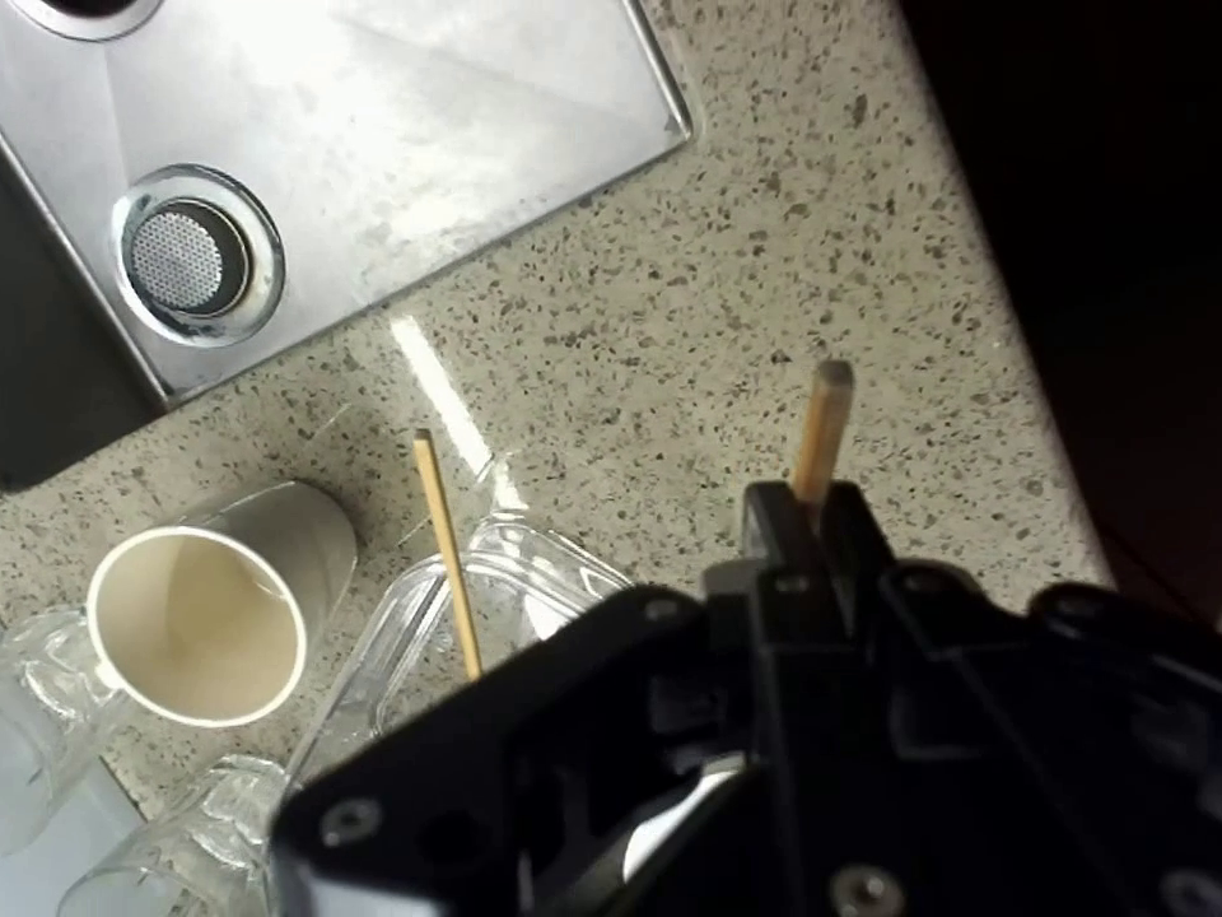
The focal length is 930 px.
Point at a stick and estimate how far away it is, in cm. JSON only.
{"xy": [458, 583], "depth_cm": 36.5}
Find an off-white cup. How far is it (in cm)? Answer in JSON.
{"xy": [214, 590], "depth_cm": 43.8}
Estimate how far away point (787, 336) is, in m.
0.41
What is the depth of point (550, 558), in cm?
45.2
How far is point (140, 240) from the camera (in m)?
0.56
